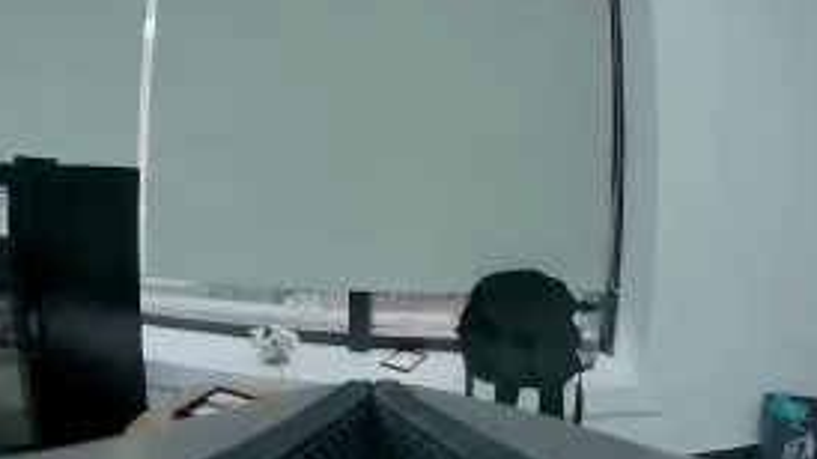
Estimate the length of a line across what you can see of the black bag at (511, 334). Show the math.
Physical size ≈ 36.9 cm
Opposite edges: (461, 322), (577, 351)
Size in pixels = sqrt((577 - 461)^2 + (351 - 322)^2) = 120 px
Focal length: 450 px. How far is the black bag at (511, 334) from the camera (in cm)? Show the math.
Depth = focal length * physical size / size in pixels = 450 * 36.9 / 120 = 138.4 cm
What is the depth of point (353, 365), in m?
1.419
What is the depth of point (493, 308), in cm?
134.0
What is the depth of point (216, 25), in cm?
156.4
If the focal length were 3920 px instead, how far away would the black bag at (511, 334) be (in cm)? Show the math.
Depth = focal length * physical size / size in pixels = 3920 * 36.9 / 120 = 1205.4 cm
